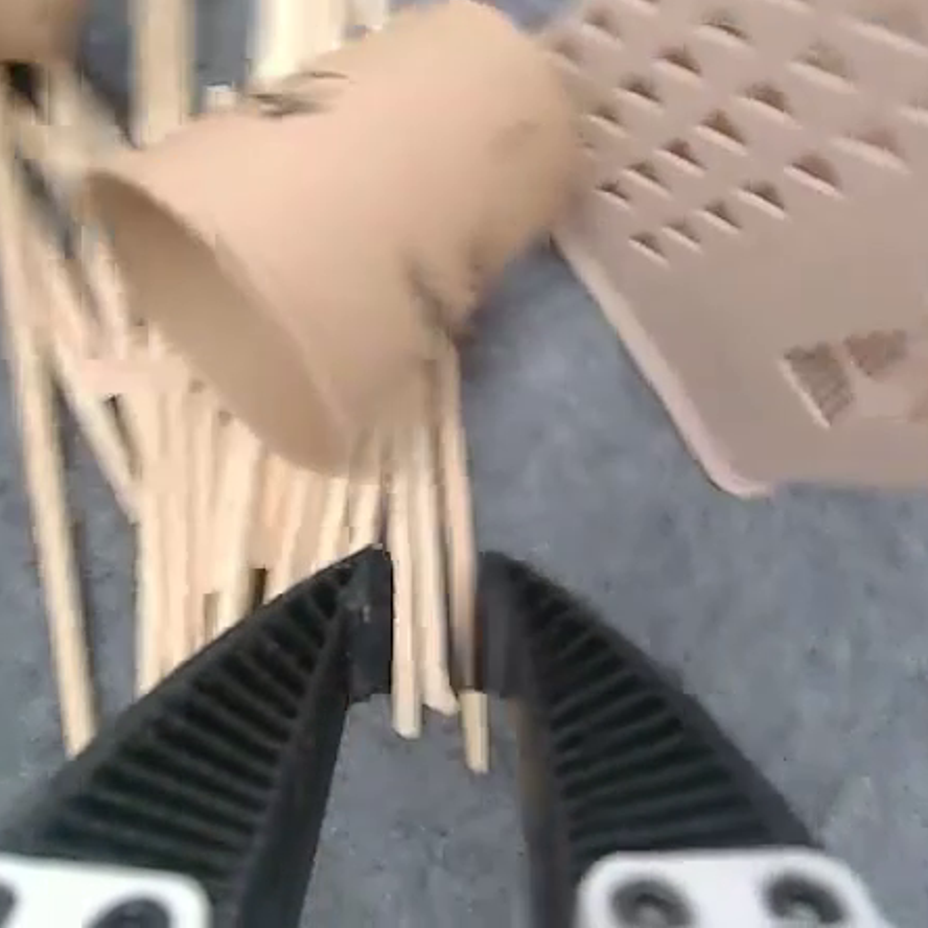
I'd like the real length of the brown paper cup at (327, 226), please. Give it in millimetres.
It comes to about 98 mm.
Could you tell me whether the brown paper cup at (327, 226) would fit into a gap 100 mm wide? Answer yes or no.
Yes
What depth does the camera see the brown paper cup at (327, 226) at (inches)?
Looks like 6.2 in.
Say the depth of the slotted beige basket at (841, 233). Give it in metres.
Roughly 0.185 m.
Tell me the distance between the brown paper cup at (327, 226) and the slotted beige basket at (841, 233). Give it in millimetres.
Around 100 mm, point to point.
